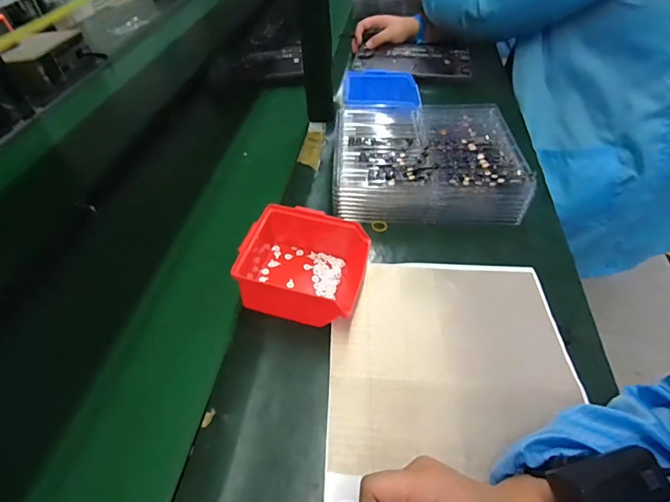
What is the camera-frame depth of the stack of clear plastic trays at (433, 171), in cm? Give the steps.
Opposite edges: (333, 169), (535, 173)
Actual size across the view ≈ 31.0 cm
Size in the image = √((535 − 333)² + (173 − 169)²) = 202 px
Focal length ≈ 400 px
Depth = focal length × actual size ÷ size in the image = 400 × 31.0 ÷ 202 = 61.4 cm
